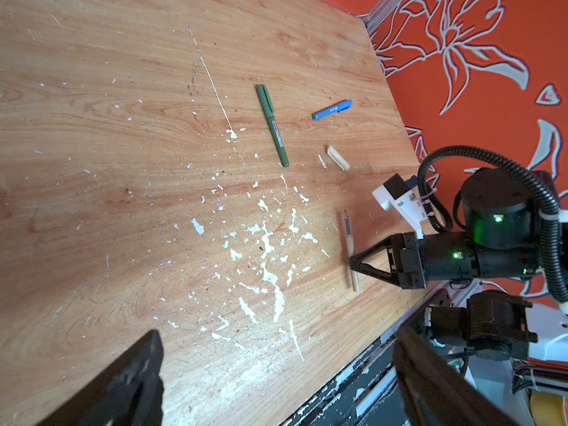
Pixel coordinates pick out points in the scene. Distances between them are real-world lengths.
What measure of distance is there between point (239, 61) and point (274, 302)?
0.361 metres

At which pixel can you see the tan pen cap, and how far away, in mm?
(337, 157), 453 mm

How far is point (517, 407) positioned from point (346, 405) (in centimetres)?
56.5

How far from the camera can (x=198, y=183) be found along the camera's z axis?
0.300m

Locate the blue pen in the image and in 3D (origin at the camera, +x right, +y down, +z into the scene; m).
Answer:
(332, 109), at (0.097, -0.197, 0.484)

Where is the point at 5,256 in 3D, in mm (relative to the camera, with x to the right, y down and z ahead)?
(-230, 34, 192)

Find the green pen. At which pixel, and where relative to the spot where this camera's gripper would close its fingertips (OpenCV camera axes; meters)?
(273, 125), offset (-0.015, -0.181, 0.289)

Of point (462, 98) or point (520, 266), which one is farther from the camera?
point (462, 98)

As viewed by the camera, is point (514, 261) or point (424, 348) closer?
point (424, 348)

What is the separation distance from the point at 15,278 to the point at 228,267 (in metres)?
0.184

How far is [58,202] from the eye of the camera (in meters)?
0.219

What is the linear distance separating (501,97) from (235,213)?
2.272 feet

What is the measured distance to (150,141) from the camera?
0.917 feet

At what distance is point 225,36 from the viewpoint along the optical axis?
0.389 m

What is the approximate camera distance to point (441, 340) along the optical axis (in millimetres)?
458

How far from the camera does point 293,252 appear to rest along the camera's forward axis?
35.4cm

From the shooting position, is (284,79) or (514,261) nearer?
(514,261)

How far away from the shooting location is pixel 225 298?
28.3cm

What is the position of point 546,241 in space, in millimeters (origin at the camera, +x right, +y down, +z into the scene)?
(247, 25, 233)

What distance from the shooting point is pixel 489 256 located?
27.9 cm
